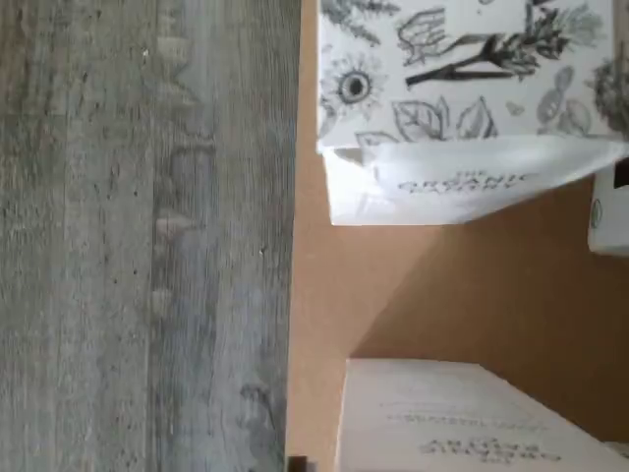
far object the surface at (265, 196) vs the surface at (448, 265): the surface at (265, 196)
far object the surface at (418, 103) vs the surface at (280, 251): the surface at (280, 251)
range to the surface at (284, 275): 368 mm
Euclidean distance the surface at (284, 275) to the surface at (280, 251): 16 mm
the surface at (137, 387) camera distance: 365 mm
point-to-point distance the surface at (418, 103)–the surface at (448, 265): 191 mm
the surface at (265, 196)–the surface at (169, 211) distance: 61 mm
